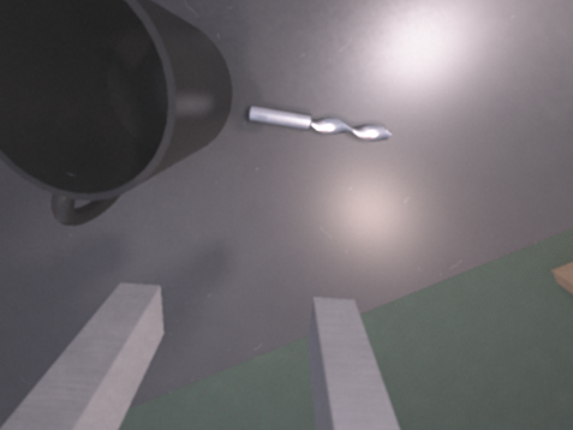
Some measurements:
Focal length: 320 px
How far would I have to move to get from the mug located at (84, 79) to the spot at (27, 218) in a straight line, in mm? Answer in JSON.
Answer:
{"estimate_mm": 142}
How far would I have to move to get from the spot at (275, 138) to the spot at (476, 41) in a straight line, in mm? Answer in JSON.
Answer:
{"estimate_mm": 131}
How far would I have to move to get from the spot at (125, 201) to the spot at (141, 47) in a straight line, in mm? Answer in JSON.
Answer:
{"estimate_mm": 111}
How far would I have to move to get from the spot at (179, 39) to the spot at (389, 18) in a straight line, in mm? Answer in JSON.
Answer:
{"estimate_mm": 130}
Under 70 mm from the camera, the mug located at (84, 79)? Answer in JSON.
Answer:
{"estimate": false}
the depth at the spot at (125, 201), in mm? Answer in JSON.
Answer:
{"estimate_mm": 238}
